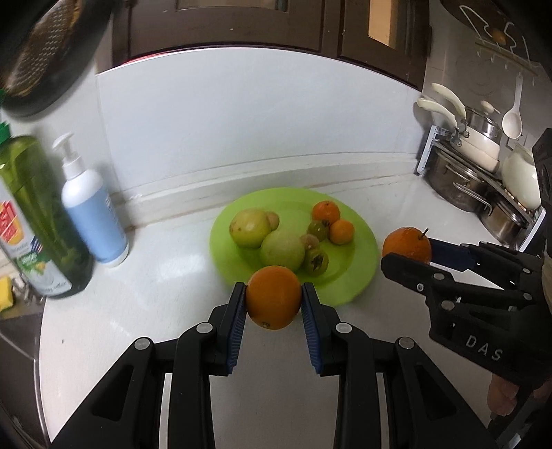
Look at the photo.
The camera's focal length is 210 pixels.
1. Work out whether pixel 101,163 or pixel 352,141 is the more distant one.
pixel 352,141
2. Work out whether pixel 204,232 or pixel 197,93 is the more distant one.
pixel 204,232
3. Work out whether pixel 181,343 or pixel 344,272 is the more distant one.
pixel 344,272
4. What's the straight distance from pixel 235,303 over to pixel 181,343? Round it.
0.04 m
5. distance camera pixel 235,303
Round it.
0.10 m
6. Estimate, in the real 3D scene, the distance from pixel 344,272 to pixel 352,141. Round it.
0.29 m
